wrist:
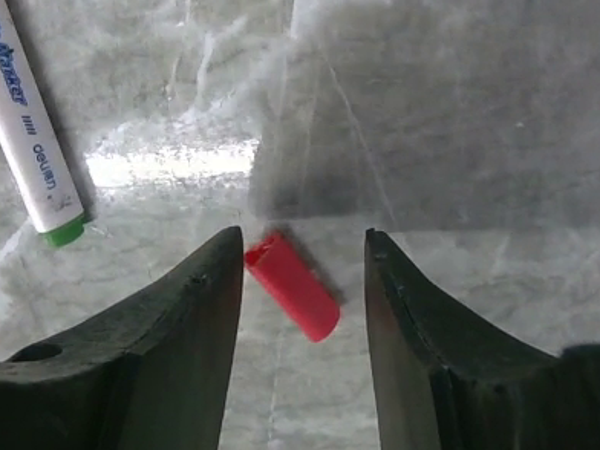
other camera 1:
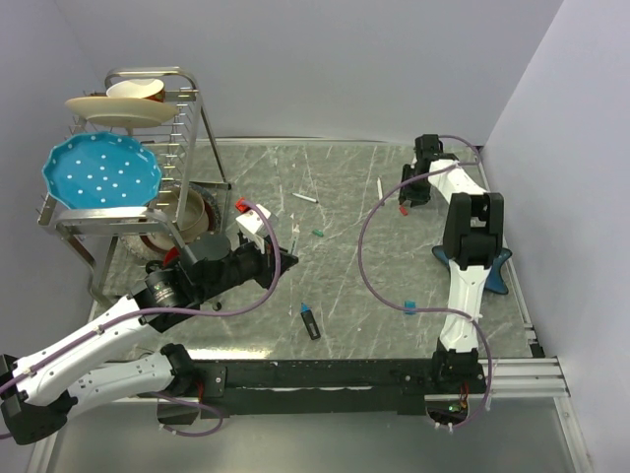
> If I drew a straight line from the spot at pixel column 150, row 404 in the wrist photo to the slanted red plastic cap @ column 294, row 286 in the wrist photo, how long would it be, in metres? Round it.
0.09 metres
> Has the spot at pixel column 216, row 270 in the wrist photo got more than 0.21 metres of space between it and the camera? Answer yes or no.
no
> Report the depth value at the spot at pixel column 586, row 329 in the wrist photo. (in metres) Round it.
0.17 metres
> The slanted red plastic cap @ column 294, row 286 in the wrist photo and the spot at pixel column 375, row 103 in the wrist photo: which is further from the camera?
the slanted red plastic cap @ column 294, row 286 in the wrist photo
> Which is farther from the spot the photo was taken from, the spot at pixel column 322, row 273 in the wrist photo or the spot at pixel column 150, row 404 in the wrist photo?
the spot at pixel column 322, row 273 in the wrist photo
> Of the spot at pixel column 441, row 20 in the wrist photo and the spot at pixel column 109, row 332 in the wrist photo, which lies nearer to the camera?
the spot at pixel column 109, row 332 in the wrist photo
